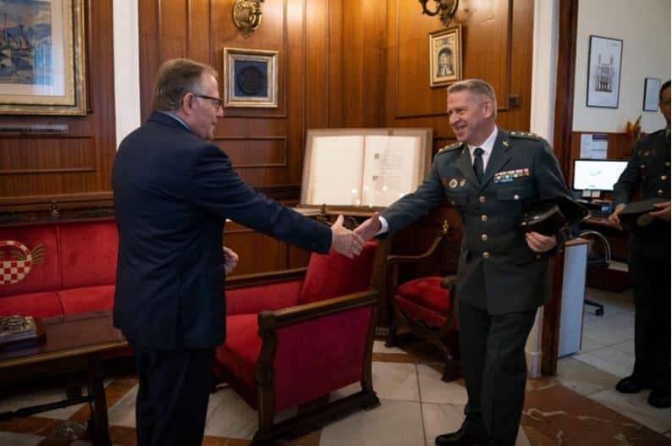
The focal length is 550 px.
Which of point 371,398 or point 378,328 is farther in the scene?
point 378,328

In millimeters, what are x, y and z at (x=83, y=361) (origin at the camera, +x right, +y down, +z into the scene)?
(-1009, 555, 2199)

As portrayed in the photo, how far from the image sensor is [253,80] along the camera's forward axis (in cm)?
415

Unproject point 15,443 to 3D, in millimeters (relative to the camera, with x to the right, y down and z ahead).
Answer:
(-1448, 995, 2488)

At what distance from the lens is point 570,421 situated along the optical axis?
8.91 feet

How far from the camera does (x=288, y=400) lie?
8.18ft

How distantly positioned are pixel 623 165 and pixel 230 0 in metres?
3.68

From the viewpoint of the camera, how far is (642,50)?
207 inches

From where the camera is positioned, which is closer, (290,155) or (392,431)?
(392,431)

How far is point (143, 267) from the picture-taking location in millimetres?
1644

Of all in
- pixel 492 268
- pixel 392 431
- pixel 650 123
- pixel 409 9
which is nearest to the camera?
pixel 492 268

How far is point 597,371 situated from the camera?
3.30 metres

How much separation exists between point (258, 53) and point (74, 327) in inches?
98.3

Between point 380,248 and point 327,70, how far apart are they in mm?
2209

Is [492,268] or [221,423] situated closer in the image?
[492,268]

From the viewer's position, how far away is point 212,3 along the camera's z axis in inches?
156

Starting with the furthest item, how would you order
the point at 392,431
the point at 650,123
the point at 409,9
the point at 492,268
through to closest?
the point at 650,123 → the point at 409,9 → the point at 392,431 → the point at 492,268

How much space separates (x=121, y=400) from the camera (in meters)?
2.88

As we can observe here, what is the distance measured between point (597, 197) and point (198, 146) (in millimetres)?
4499

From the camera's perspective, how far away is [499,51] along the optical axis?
10.9 ft

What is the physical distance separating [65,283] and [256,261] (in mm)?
1321

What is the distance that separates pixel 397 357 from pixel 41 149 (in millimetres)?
2621

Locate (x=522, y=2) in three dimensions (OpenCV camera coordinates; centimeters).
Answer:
(107, -126, 314)
